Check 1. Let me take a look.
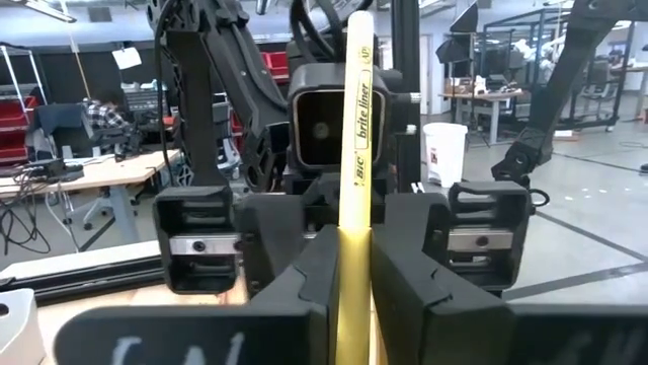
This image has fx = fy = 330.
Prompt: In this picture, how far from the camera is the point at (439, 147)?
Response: approximately 128.8 inches

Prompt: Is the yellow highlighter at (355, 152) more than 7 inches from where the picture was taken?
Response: no

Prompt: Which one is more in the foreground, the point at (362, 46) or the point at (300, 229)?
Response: the point at (362, 46)

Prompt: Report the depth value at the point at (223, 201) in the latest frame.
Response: approximately 6.7 inches

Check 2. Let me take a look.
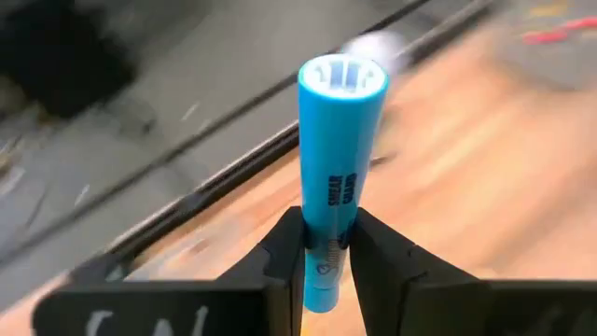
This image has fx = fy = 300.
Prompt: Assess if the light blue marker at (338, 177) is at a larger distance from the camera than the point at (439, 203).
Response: no

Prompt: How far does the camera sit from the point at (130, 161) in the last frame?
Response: approximately 68.4 inches

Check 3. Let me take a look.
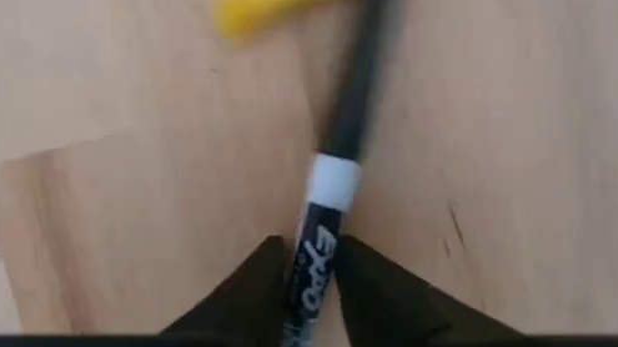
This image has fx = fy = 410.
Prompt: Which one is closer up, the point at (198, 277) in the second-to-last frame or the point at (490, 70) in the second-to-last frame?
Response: the point at (198, 277) in the second-to-last frame

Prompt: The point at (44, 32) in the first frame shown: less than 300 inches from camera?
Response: yes

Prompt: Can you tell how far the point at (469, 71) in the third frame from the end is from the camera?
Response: approximately 168.5 inches

